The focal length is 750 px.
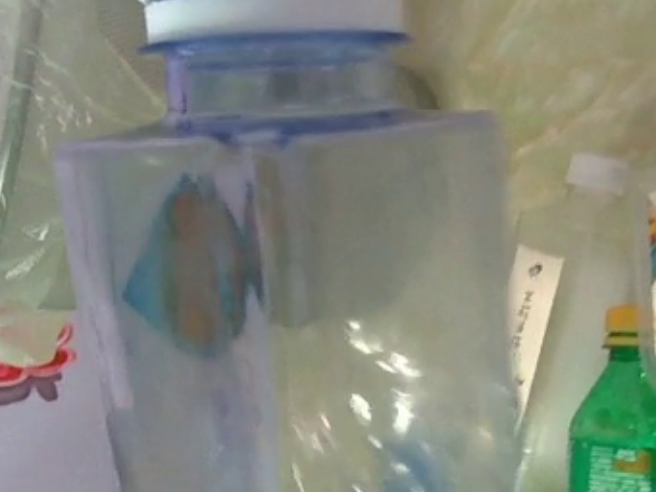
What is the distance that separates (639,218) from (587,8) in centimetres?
18.3

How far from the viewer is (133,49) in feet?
1.335

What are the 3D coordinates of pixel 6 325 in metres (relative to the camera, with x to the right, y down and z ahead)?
(-0.199, 0.050, 0.490)

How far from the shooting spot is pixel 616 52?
416 mm

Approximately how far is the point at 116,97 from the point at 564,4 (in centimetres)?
27.2

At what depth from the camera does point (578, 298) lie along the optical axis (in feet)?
1.174

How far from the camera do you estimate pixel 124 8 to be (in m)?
0.406

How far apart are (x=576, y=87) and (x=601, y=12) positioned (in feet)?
0.149

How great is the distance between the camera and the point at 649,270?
0.309 metres

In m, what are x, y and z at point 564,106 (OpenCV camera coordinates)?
(0.144, -0.085, 0.445)

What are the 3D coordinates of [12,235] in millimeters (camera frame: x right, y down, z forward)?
(-160, -5, 403)

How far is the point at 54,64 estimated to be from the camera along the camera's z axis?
375mm

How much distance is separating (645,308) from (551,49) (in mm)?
215

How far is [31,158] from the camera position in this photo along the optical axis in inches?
15.16

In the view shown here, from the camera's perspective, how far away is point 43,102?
37.8 cm

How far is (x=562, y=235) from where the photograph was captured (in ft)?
1.178

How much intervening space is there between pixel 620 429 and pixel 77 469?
0.564 m

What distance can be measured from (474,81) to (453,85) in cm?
2.4
